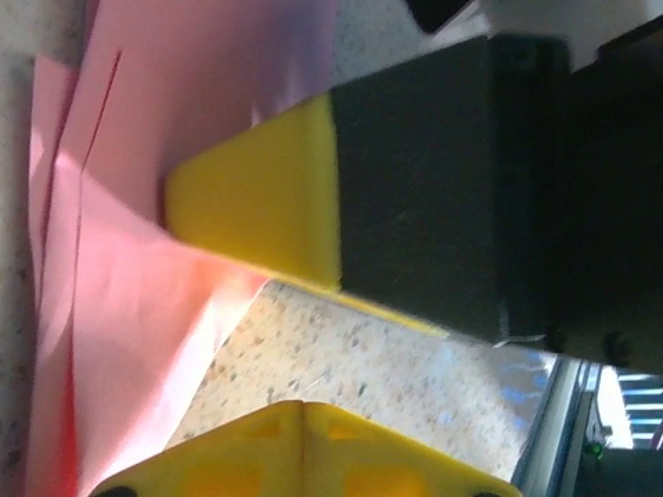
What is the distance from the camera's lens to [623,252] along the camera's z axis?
9.7 centimetres

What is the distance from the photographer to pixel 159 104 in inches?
4.62

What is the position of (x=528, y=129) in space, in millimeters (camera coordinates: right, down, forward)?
(39, -24, 110)

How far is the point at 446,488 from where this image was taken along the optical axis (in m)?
0.067

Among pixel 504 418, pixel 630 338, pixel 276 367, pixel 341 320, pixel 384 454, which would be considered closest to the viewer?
pixel 384 454

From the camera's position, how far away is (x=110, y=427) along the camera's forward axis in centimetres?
9.3

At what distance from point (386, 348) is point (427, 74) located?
0.112 m

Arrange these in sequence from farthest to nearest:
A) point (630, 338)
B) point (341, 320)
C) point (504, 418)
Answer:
point (504, 418), point (341, 320), point (630, 338)

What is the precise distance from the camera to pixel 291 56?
0.168 meters

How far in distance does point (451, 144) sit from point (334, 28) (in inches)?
4.70

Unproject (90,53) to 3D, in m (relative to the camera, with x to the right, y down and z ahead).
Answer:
(-0.048, -0.039, 0.103)

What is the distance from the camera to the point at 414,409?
19.8 cm

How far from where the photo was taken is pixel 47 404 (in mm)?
85

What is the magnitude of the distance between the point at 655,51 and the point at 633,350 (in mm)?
54

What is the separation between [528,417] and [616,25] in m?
0.243

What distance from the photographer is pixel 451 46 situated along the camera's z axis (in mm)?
99

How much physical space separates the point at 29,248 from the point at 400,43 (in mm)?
213

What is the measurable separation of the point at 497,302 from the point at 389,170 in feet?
0.101

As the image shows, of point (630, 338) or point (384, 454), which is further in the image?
point (630, 338)

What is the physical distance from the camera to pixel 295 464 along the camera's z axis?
71 mm

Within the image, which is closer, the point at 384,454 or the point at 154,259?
the point at 384,454

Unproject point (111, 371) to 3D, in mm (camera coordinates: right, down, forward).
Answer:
(-40, 22, 96)

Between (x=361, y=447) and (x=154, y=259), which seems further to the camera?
(x=154, y=259)
